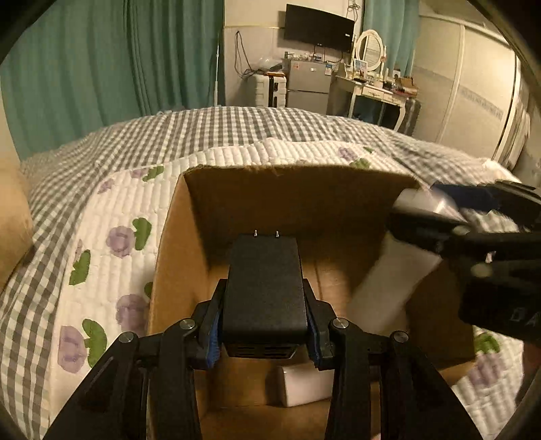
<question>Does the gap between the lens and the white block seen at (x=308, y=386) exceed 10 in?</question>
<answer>No</answer>
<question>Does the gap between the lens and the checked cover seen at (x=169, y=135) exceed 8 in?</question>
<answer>Yes</answer>
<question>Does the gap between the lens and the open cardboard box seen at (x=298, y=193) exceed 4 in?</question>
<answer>Yes</answer>
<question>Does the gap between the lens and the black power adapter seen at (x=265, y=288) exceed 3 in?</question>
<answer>Yes</answer>
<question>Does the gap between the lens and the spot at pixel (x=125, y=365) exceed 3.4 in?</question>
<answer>No</answer>
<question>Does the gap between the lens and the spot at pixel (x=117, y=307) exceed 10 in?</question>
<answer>No</answer>
